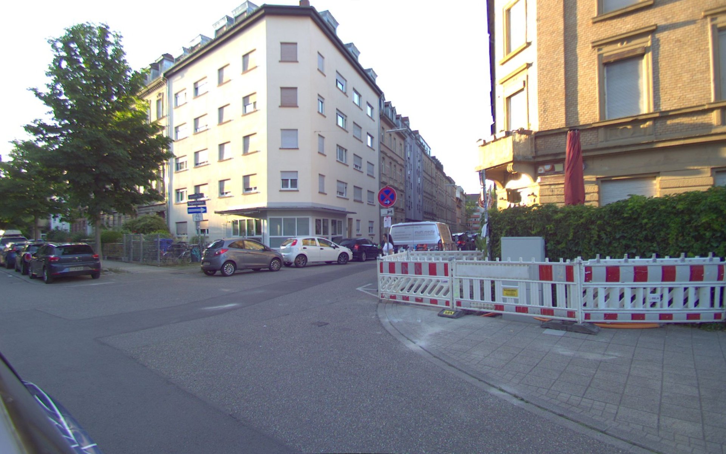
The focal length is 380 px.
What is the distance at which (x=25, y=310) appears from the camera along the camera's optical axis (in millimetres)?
7881

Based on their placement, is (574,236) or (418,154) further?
(418,154)

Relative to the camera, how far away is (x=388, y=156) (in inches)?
1730

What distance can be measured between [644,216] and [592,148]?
24.3 ft

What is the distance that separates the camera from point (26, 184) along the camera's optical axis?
24.1 m

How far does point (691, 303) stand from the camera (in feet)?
18.8

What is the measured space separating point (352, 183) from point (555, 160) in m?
20.6

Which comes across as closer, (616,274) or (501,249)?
(616,274)

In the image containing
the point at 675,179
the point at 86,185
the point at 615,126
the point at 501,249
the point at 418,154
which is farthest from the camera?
the point at 418,154

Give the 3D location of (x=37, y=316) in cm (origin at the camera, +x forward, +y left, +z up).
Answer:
(724, 615, -169)

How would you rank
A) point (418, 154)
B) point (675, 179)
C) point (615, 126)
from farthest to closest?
point (418, 154) > point (615, 126) > point (675, 179)

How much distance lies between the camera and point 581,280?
5936 millimetres

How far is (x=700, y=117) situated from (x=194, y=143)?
31.8 metres

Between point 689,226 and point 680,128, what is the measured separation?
7.63m

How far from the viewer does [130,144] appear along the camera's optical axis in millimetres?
17245

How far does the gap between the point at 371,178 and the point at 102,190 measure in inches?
974

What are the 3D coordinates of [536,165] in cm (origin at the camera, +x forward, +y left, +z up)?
(1411, -670, 218)

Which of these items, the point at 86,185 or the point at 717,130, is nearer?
the point at 717,130

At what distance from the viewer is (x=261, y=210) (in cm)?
2417

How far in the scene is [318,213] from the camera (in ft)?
86.7

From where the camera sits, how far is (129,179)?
630 inches

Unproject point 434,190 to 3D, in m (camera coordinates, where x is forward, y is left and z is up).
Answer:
(75.39, -15.34, 6.73)

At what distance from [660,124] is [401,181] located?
126ft
